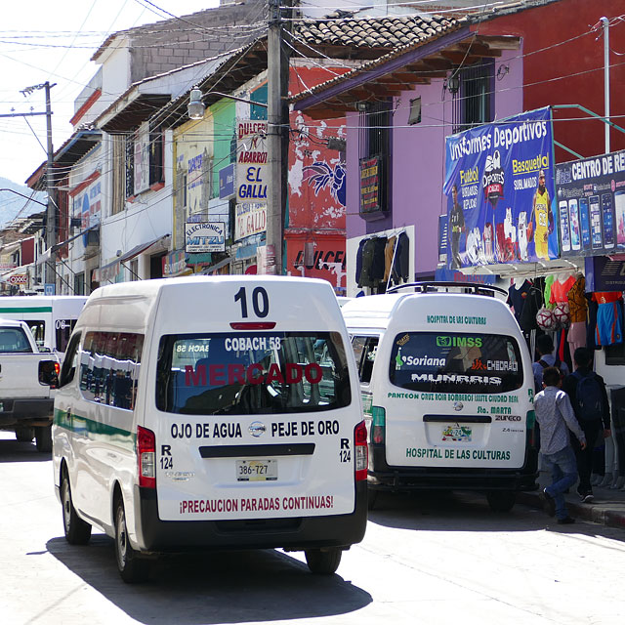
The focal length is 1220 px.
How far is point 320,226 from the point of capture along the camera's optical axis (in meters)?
30.4

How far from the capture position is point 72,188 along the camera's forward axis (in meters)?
61.8

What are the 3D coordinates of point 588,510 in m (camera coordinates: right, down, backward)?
(2.84, 2.04, -12.51)

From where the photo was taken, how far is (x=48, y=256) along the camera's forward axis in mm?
46000

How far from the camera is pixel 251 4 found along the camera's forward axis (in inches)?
1847

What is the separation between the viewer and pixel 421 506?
13.6 metres

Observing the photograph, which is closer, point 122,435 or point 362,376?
point 122,435

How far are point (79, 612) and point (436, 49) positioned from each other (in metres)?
14.8

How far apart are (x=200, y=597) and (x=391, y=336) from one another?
195 inches

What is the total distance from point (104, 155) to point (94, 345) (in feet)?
144

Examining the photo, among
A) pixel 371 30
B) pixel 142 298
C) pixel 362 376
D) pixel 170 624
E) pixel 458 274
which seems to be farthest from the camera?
pixel 371 30

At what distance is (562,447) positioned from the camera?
39.9 feet

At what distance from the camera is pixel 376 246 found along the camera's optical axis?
25.2 m

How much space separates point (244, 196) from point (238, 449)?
21311mm

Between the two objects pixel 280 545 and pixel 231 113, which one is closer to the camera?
pixel 280 545

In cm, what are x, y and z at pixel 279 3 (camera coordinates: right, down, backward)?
(-58, -549, -2158)

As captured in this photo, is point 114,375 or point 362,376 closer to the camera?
point 114,375

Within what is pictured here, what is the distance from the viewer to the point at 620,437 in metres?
13.9

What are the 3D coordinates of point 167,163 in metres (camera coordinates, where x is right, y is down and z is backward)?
(-4.98, -5.11, -41.69)

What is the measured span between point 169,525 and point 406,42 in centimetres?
2182

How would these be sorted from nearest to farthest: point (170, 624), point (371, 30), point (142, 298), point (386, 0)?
point (170, 624)
point (142, 298)
point (371, 30)
point (386, 0)

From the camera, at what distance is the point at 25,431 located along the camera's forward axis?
21.2m

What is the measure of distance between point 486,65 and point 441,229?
9.68ft
